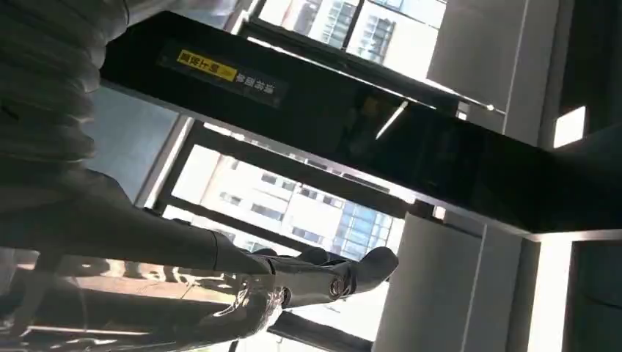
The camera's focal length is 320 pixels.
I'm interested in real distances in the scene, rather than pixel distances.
### I'm wondering how far the point at (241, 48) is from the point at (124, 47). No need to be exact.
0.2 meters

### How far are the point at (530, 131) and the point at (403, 282) from each other? No need to be exact.
1.8 meters

### How far is the point at (188, 62) from where the picture was taken? No need to be exact.
0.5 meters

### How much extra distance from the camera does the point at (403, 282) have compared with the point at (241, 48)? No need to be exact.
2.0 meters

### How much distance lies between the point at (458, 310) and the point at (541, 103), point to point? No need to be exact.
2.1 meters

### Are the camera and the point at (458, 310) separated by more than 6 meters? Reply YES or NO.
NO

